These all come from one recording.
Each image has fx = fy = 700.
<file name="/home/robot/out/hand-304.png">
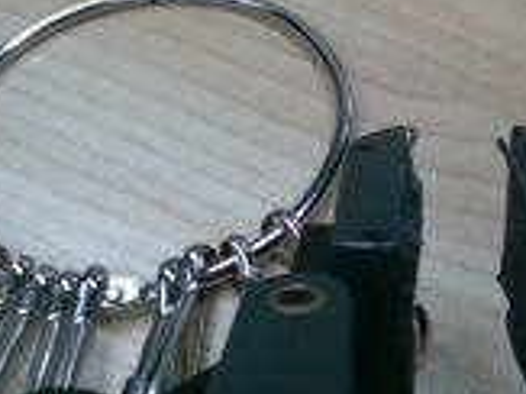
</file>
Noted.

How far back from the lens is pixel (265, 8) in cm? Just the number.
17.1

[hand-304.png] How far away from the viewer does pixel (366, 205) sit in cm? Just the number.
8.2

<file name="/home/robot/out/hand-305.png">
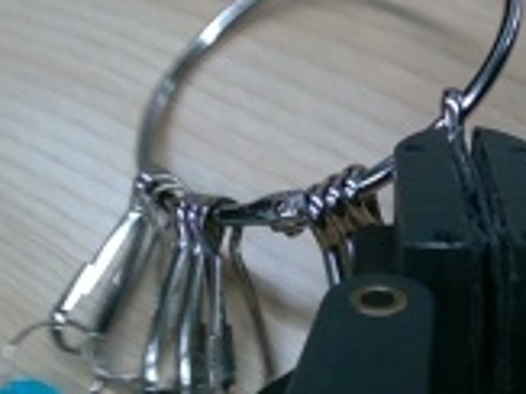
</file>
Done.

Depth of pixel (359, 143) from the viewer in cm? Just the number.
15.8

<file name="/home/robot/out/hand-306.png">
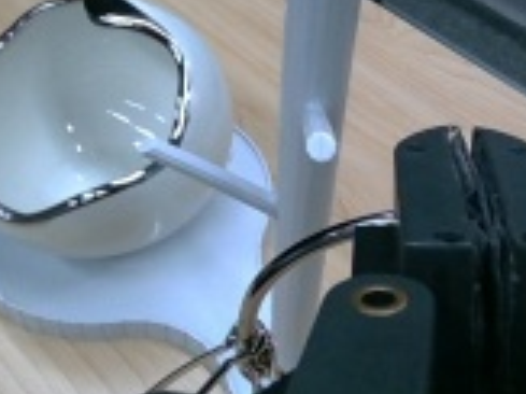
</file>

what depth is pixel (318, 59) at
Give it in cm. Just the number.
19.0

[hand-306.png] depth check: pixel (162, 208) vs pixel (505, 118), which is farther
pixel (505, 118)

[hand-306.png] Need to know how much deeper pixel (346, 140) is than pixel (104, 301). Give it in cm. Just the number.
9.7

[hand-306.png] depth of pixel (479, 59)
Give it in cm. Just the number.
154.7

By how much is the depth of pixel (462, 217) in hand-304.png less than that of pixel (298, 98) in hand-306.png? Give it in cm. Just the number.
6.4

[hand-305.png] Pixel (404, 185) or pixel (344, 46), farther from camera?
pixel (344, 46)

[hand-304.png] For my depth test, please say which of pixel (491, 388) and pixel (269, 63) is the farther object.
pixel (269, 63)

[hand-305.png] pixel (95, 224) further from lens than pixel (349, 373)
Yes

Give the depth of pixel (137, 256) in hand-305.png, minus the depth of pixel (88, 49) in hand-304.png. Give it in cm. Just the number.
-2.4

